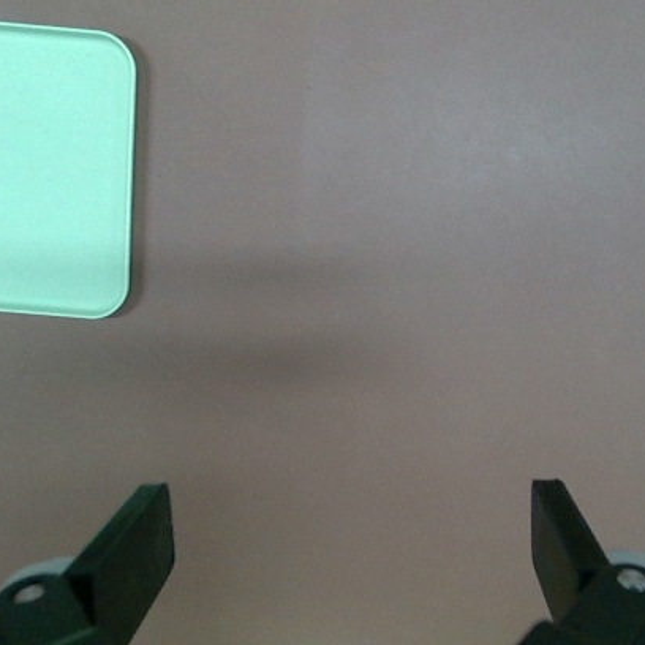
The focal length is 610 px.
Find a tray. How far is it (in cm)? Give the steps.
Location: (11, 116)
Endpoints: (0, 311), (10, 23)
Size in pixels = √((10 − 0)² + (311 − 23)²) = 288 px
Physical size ≈ 26.8 cm
Distance = focal length × physical size / size in pixels = 610 × 26.8 / 288 = 56.8 cm
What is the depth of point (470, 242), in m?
0.586
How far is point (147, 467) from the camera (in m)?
0.610
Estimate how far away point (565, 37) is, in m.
0.562
